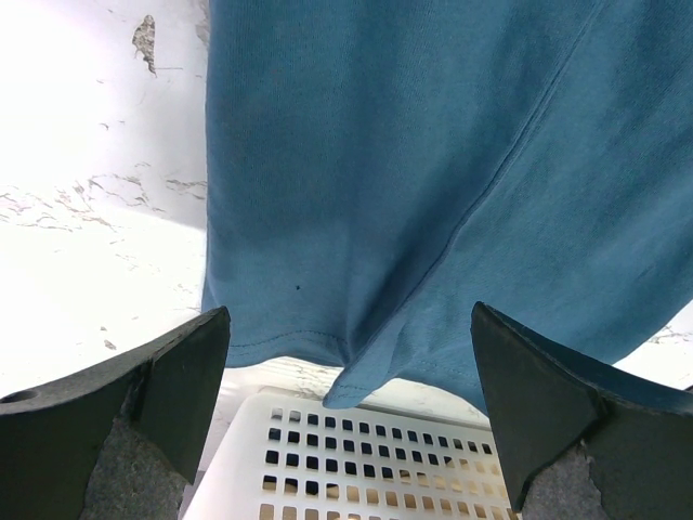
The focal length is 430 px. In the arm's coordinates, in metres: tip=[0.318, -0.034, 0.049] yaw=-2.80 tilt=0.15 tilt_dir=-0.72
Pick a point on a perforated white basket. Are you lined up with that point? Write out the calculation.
Perforated white basket: at (295, 459)
Going straight down, the gripper lands at: (353, 262)
Error right in the image ≈ -0.029 m
Error up in the image ≈ -0.108 m
Image right, in the arm's axes = (cos(yaw), sin(yaw)) = (cos(-2.80), sin(-2.80)) = (-0.942, -0.335)
Image up, in the arm's axes = (-sin(yaw), cos(yaw)) = (0.335, -0.942)
Move = error right × image right + error up × image up = -0.029 × (-0.942, -0.335) + (-0.108) × (0.335, -0.942) = (-0.009, 0.111) m
Target = tip + move = (0.318, -0.034) + (-0.009, 0.111) = (0.309, 0.077) m
Length of the move = √((-0.009)² + 0.111²) = 0.111 m
Lined up (within 0.02 m)? 0.111 ≥ 0.02, so no
